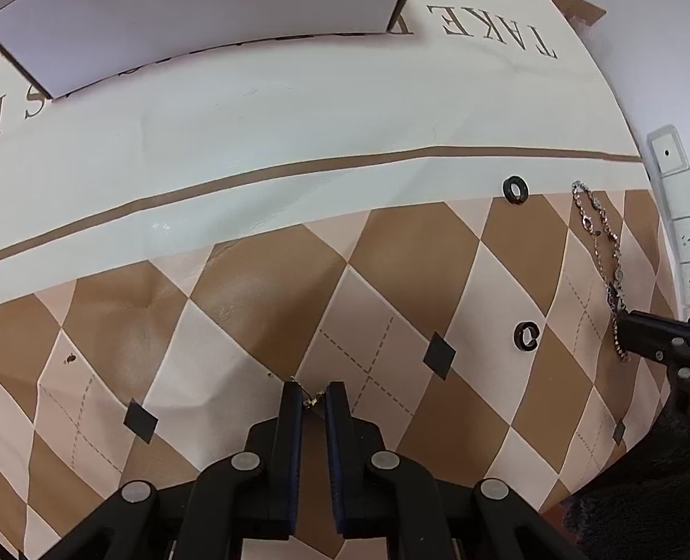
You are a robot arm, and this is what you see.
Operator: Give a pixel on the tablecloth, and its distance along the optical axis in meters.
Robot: column 249, row 138, 0.131 m
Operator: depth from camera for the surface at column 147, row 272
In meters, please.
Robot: The camera sees the surface at column 147, row 272 at a depth of 0.118 m.
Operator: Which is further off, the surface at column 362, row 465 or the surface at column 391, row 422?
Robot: Out of the surface at column 362, row 465 and the surface at column 391, row 422, the one further from the camera is the surface at column 391, row 422.
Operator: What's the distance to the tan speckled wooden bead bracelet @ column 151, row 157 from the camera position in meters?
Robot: I'd need a view that shows the tan speckled wooden bead bracelet, and this one doesn't.
